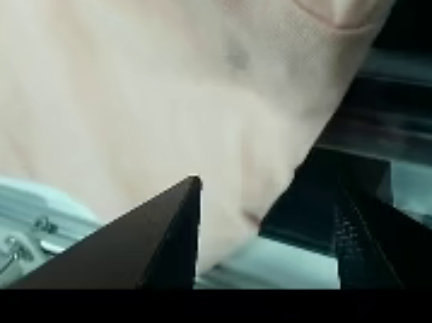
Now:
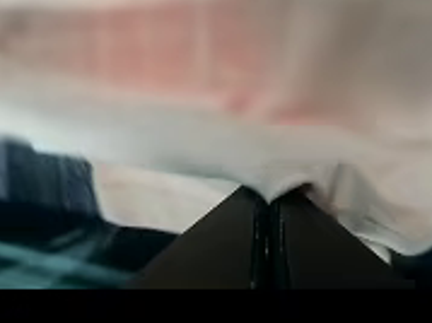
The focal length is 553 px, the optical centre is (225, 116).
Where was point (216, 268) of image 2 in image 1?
on the gripper
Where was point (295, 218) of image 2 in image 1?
on the gripper
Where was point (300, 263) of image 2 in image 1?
on the gripper
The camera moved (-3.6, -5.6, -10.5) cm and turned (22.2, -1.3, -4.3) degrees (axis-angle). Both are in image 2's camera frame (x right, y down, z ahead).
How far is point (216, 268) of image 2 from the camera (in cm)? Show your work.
Match in image 1: it moves with the camera, so can't triangulate
Estimated depth ≈ 10.9 cm
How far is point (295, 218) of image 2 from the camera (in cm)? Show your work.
Match in image 1: it moves with the camera, so can't triangulate
Estimated depth ≈ 13.7 cm
